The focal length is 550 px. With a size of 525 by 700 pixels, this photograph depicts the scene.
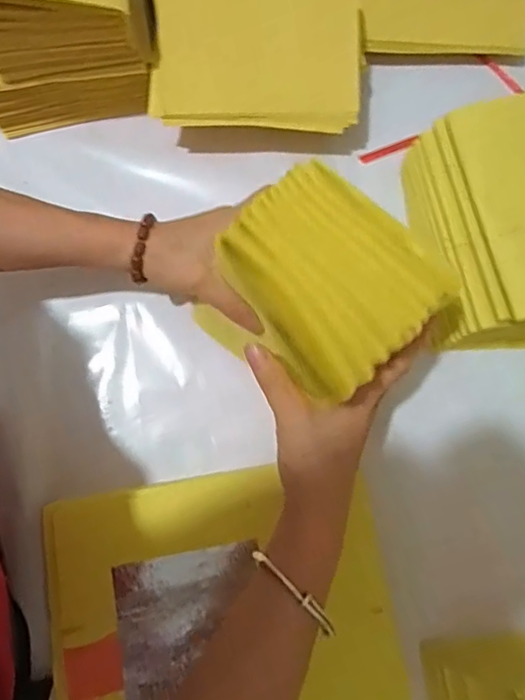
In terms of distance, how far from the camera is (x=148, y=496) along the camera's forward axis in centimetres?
42.8

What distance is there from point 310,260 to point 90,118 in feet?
0.990

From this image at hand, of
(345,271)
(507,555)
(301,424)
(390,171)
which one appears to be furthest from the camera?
(390,171)

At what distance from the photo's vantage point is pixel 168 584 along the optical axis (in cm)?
41.8

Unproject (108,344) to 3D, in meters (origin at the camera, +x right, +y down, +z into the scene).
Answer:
(-0.131, -0.008, 0.469)

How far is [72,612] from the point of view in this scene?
0.408 m

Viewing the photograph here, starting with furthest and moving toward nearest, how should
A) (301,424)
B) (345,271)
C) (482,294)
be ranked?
(482,294), (301,424), (345,271)

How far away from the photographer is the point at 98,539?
1.375 ft

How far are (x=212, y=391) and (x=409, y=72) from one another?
1.161ft

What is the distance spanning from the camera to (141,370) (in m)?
0.469

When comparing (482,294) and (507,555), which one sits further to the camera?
(507,555)

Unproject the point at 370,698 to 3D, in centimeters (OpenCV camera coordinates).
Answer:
(7.0, 22.6, 41.1)

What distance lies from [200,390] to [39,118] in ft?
0.944

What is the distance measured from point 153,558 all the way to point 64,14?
389 millimetres

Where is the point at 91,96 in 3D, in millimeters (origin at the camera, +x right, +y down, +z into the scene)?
(-150, -223, 452)

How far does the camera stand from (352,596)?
426 mm

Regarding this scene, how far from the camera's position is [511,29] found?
48.2cm

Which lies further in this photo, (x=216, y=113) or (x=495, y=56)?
(x=495, y=56)

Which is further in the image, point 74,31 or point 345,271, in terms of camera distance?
point 74,31

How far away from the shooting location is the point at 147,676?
1.350 ft

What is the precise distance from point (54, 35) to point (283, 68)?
0.180m

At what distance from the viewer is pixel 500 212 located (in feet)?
1.233

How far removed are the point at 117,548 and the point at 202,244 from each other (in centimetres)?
22.8
